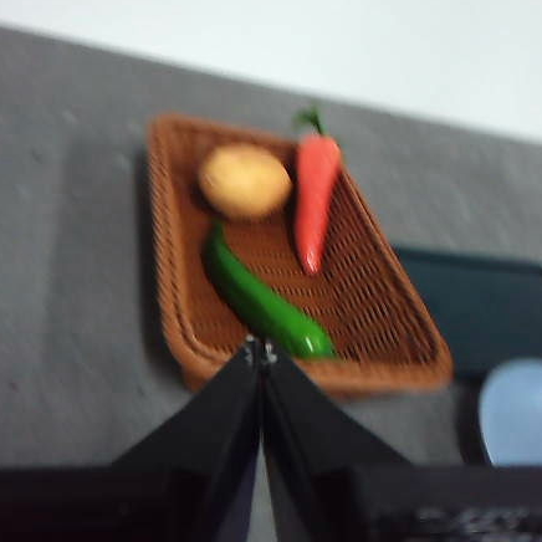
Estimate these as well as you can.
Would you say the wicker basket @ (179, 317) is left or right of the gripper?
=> left
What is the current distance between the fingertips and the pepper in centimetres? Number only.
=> 26.5
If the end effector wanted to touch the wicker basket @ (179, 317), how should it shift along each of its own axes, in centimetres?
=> left by 4.6 / down by 8.1 / forward by 17.4
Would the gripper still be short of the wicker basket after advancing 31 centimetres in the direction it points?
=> No
